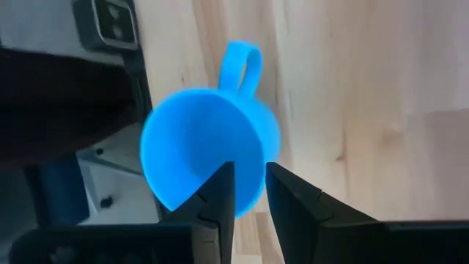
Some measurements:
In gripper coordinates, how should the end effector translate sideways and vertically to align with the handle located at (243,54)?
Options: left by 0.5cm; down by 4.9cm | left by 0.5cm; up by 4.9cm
left by 0.5cm; up by 4.9cm
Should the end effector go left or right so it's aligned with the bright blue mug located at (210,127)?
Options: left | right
left
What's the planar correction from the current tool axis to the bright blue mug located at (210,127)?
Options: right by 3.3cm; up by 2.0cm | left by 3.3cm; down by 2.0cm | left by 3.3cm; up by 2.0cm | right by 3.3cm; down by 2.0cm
left by 3.3cm; down by 2.0cm
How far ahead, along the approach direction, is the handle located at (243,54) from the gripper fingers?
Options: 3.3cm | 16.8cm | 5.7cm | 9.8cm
5.7cm
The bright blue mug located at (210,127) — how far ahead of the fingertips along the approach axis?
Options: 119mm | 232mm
119mm
